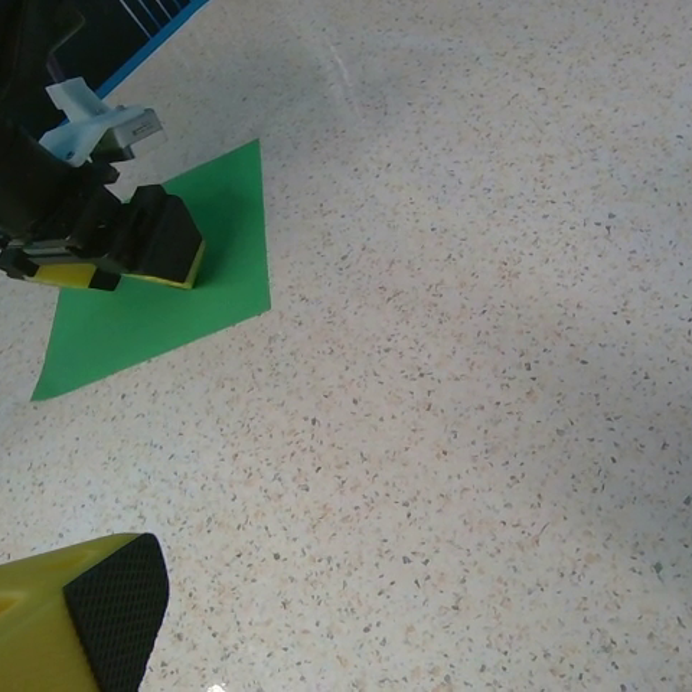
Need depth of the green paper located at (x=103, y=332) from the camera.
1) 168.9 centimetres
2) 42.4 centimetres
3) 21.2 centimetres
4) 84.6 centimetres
2

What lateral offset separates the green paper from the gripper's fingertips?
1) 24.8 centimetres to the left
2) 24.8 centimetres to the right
1

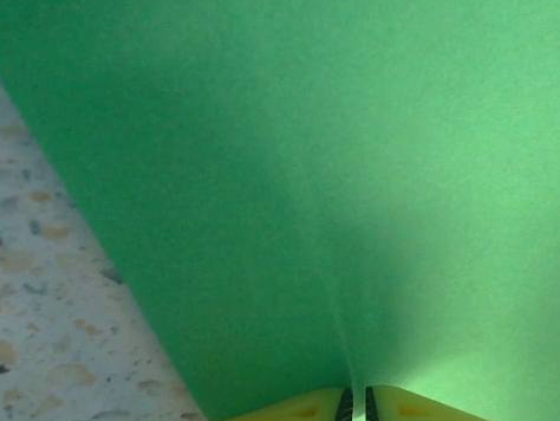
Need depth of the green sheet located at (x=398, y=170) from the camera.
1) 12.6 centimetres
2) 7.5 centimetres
2

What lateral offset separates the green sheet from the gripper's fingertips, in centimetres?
0.7 centimetres to the right

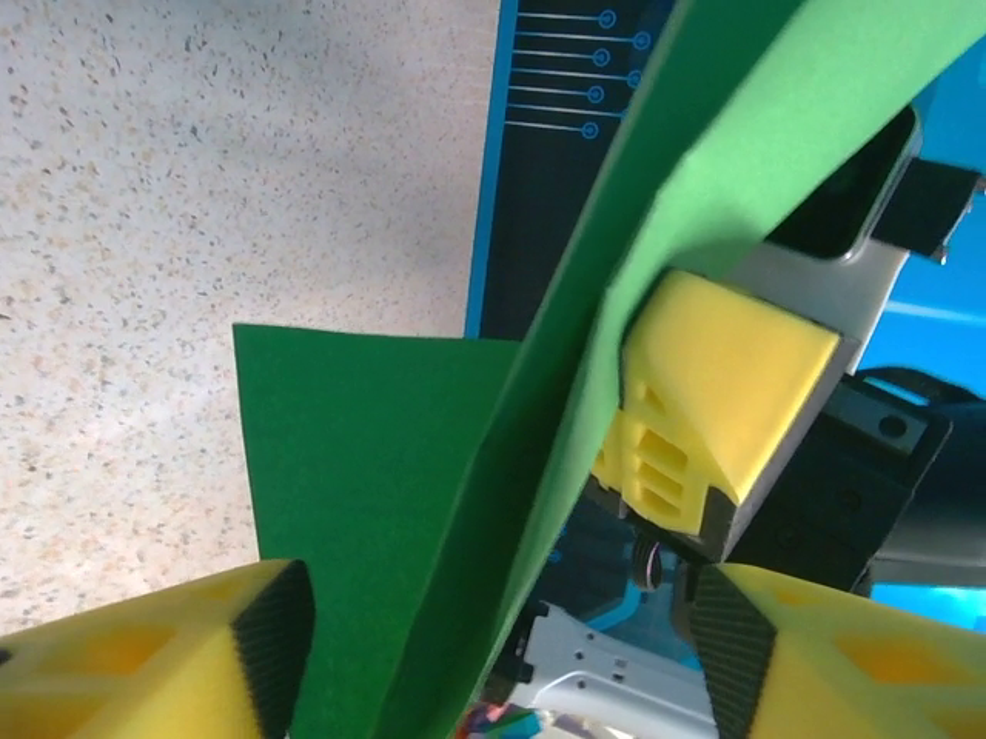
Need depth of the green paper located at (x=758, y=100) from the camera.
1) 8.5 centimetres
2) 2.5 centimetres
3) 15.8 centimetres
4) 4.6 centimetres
1

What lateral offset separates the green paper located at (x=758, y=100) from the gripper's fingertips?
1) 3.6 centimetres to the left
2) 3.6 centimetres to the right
2

